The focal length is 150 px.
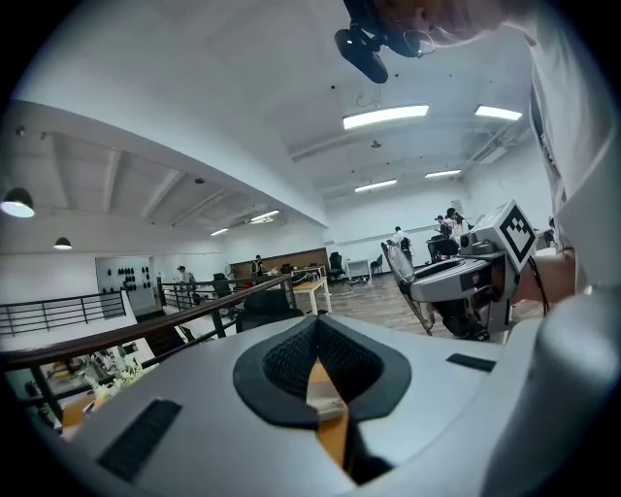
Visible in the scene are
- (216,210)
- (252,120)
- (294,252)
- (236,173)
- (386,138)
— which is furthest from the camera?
(294,252)

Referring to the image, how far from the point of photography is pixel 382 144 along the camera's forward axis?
298.0 centimetres

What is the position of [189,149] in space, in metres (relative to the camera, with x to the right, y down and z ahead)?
(-0.994, -0.793, 0.843)

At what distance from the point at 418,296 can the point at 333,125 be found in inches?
132.48

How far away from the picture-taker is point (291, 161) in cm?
302.7

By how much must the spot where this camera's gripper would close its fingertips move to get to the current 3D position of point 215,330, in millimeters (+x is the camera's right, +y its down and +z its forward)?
(-795, 624, 860)

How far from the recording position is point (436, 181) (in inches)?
176.11

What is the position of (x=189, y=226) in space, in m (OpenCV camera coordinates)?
(-5.518, -0.915, 5.417)

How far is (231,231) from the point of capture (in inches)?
263.64

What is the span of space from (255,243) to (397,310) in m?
5.917

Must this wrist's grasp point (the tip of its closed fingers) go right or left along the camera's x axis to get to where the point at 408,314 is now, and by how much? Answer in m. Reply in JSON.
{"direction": "right", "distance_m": 1.607}

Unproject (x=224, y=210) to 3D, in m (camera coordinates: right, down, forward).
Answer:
(-3.241, -1.357, 4.834)

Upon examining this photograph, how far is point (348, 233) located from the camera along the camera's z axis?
17.922 ft

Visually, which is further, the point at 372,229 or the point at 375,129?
the point at 372,229

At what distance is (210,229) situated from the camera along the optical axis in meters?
6.102

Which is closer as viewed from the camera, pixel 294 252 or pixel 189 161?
pixel 189 161

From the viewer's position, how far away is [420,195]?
4689mm

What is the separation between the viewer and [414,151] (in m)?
3.274

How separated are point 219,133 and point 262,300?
170.0 centimetres

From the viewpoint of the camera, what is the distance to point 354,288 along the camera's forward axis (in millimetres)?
4275

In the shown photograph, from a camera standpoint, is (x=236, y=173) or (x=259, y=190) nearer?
(x=236, y=173)

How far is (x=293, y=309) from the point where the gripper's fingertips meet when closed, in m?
0.925

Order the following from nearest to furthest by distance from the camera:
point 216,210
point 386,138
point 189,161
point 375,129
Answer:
1. point 189,161
2. point 375,129
3. point 386,138
4. point 216,210

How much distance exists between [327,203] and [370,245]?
230.6cm

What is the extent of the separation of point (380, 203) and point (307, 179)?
9.762 ft

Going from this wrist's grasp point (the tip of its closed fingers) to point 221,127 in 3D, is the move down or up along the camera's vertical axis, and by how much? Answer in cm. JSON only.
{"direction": "up", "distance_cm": 135.3}

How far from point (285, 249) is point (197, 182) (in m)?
4.225
